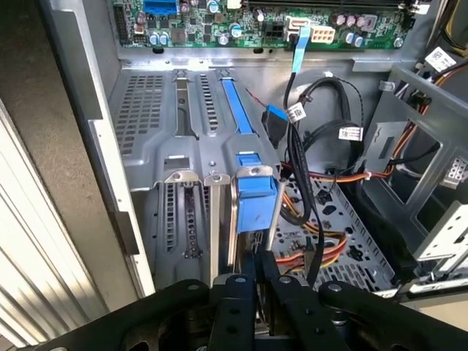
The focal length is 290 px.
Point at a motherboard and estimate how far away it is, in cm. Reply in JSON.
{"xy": [161, 23], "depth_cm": 21.5}
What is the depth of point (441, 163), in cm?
23.1
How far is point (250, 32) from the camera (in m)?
0.230
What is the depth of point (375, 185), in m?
0.310
